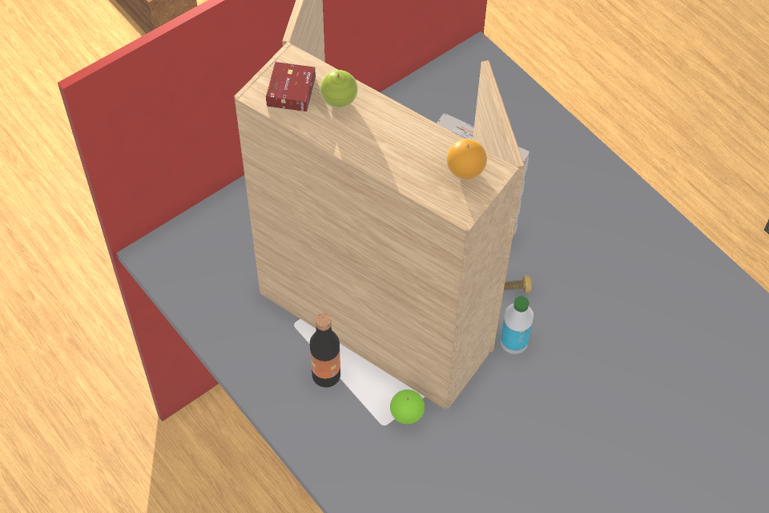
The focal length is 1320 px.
* **depth to the box near x=291, y=86:** 2.3 m
* **Distance (the bolt near x=520, y=284, the bottle near x=517, y=326):** 0.2 m
* **direct distance the box near x=291, y=86–the spot at pixel x=223, y=105:** 0.5 m
* **the bolt near x=520, y=284 camera range:** 2.9 m
